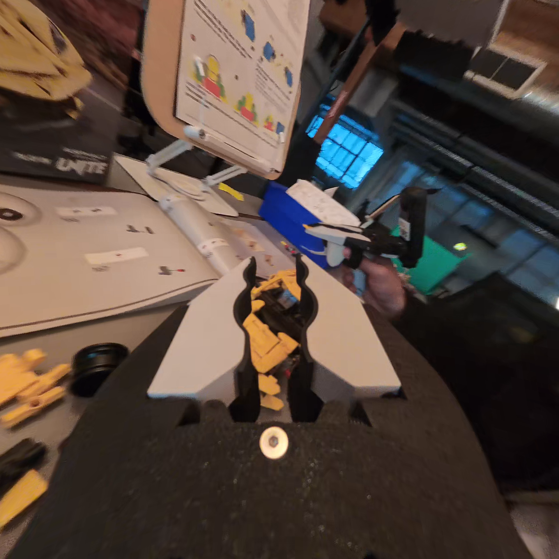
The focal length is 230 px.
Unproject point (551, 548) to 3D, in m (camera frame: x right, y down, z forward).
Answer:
(0.265, 0.262, 0.229)

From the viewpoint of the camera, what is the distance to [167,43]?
11.55 inches

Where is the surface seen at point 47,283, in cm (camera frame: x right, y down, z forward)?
(-18.5, 0.3, 18.6)

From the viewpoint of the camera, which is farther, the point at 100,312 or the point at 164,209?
the point at 164,209

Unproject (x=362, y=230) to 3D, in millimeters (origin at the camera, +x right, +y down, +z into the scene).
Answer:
(146, -88, 416)

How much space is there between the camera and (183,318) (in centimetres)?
8.6

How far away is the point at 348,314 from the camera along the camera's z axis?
89 mm

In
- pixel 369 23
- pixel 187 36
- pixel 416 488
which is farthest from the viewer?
pixel 369 23

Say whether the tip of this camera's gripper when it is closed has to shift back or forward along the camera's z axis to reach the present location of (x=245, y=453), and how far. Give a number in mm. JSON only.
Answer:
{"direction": "back", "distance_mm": 105}

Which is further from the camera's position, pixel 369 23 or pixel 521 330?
pixel 521 330

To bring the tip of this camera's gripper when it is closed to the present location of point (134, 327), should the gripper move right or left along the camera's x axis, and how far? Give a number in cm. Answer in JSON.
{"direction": "left", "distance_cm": 12.7}

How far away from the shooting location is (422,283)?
1.35m

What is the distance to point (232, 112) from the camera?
402mm

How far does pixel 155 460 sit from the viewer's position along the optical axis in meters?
0.05

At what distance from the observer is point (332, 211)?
74.2 cm

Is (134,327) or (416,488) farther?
(134,327)

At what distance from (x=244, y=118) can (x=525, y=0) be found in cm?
426.3

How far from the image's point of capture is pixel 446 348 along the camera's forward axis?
38.1 centimetres

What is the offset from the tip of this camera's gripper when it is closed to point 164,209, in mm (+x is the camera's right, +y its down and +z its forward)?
(-178, -94, 209)

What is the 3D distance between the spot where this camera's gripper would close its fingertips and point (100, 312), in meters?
0.16

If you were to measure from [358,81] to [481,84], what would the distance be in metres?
1.91

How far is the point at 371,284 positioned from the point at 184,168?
302.0 cm

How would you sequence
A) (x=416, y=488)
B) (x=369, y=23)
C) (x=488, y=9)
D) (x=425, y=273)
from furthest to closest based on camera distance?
(x=425, y=273)
(x=369, y=23)
(x=488, y=9)
(x=416, y=488)

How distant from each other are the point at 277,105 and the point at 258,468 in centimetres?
59.7

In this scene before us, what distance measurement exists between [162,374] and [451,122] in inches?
245.99

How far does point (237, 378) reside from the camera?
0.07m

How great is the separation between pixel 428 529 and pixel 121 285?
0.25 metres
